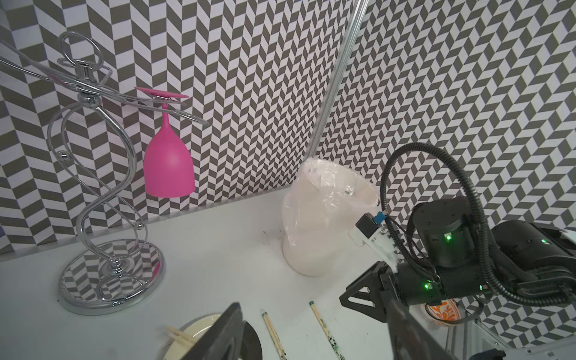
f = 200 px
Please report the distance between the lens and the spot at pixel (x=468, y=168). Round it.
56 centimetres or so.

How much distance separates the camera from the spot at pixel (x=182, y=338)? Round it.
34 centimetres from the camera.

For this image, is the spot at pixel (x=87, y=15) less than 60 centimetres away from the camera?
Yes

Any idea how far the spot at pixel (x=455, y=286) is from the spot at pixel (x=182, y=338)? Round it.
About 43 centimetres, straight-line.

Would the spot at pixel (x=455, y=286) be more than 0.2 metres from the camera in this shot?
Yes

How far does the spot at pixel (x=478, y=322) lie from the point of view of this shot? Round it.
I'd say 60 centimetres.

